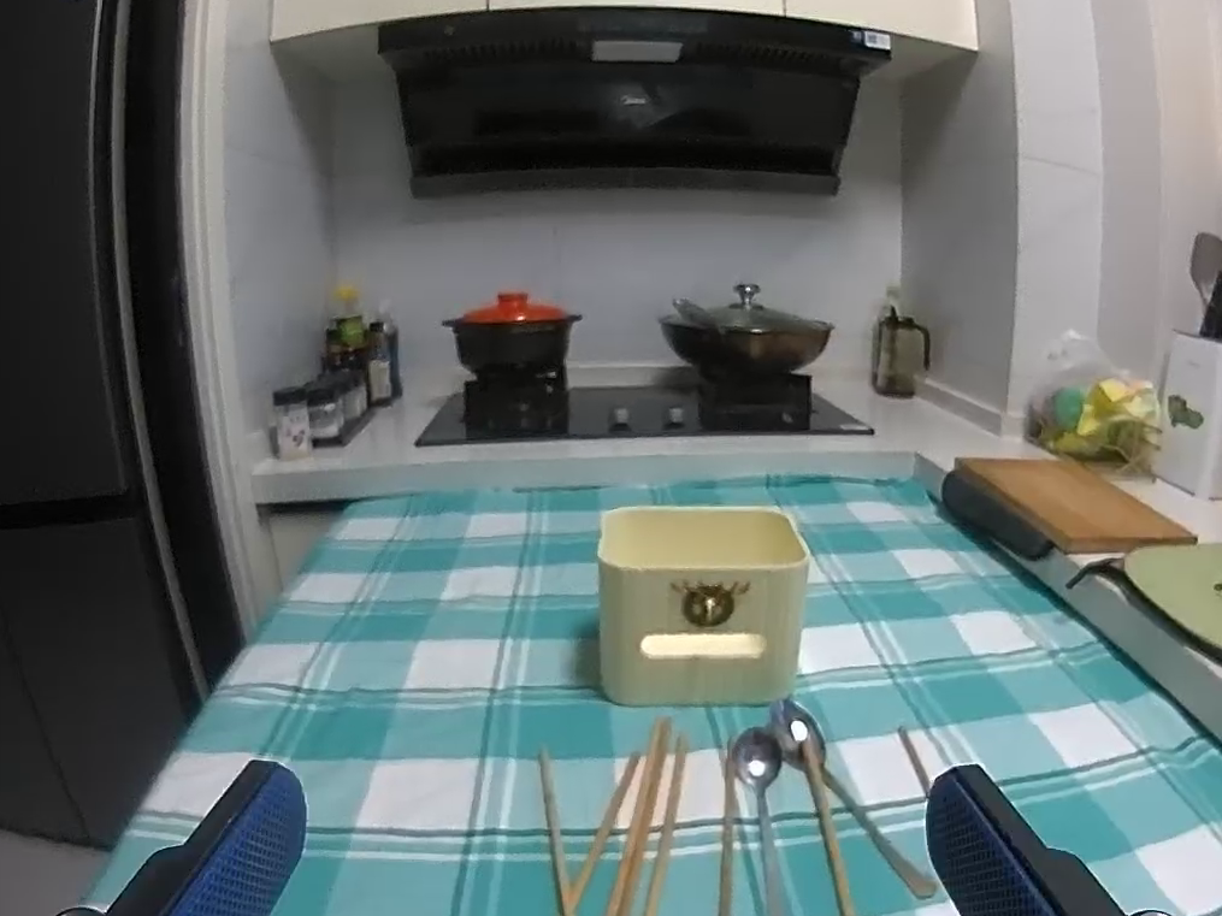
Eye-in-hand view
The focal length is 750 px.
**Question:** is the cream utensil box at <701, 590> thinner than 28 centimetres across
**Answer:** yes

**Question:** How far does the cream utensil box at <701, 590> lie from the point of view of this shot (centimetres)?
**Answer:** around 54.3 centimetres

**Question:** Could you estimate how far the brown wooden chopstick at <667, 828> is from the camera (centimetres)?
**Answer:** around 45.1 centimetres

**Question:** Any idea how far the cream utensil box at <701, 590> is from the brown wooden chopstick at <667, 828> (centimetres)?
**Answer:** around 17.7 centimetres

